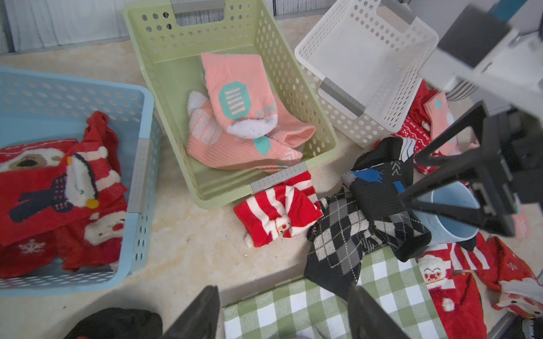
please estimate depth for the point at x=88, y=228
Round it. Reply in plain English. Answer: The camera is separated from the point at x=88, y=228 by 0.24 metres.
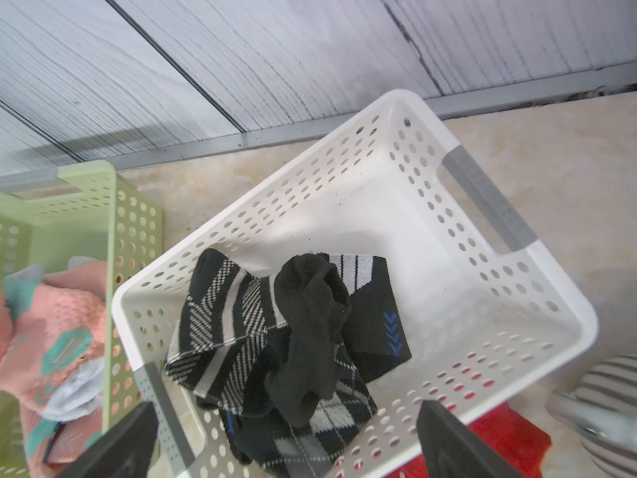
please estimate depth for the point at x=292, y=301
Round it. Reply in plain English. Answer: The camera is separated from the point at x=292, y=301 by 0.18 metres.
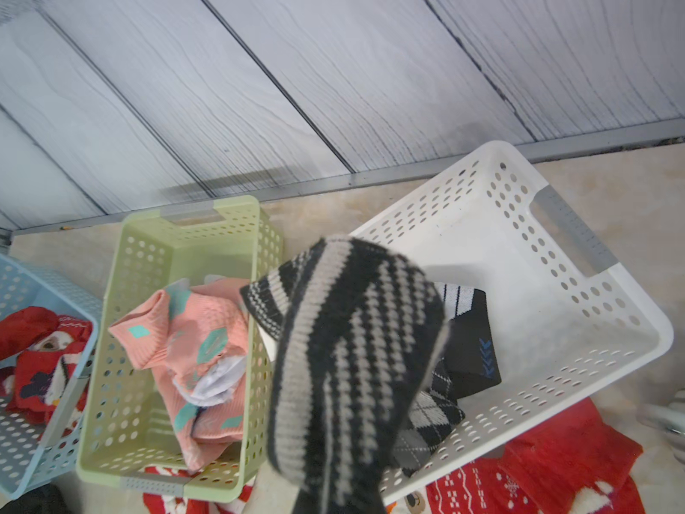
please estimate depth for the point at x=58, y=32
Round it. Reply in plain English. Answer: The camera is separated from the point at x=58, y=32 by 0.27 metres.
